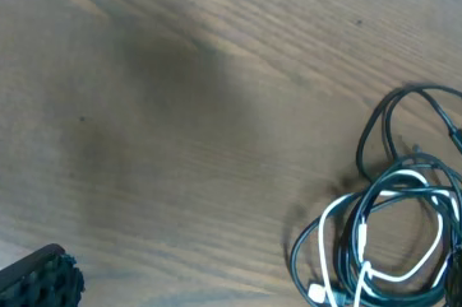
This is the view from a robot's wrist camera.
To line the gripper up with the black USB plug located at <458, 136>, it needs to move 21 centimetres right.
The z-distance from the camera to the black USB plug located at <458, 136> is 44 centimetres.
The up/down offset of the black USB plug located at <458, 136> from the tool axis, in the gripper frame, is 13 centimetres down.
